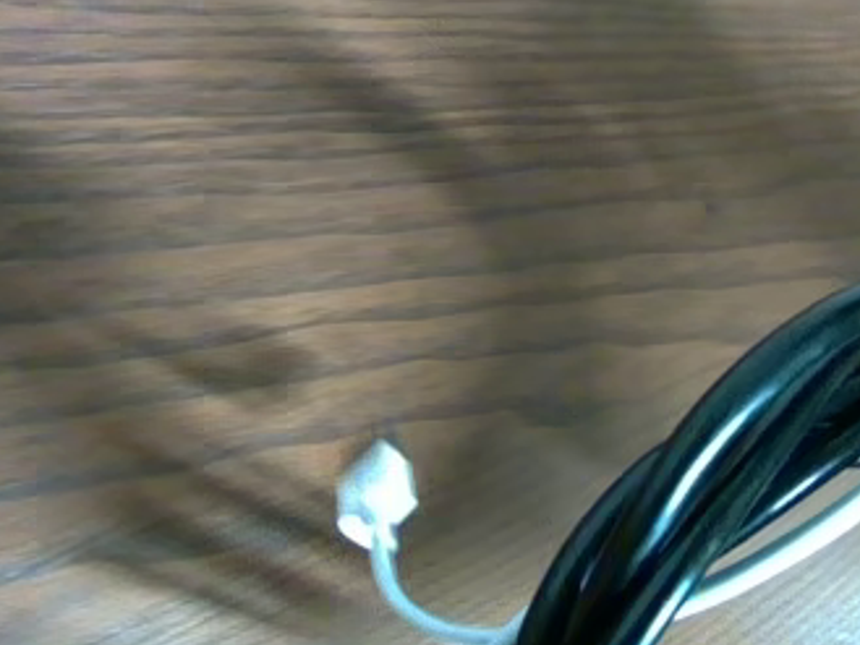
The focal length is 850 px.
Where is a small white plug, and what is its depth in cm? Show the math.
Pixel: (377, 484)
Edge pixels: (340, 530), (408, 462)
Apparent span = √((408 - 340)² + (530 - 462)²) = 96 px
Actual span ≈ 2.3 cm
Depth = focal length × actual span / apparent span = 850 × 2.3 / 96 = 20.4 cm
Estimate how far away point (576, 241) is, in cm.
25.9
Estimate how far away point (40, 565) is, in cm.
16.1
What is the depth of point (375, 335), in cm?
21.2
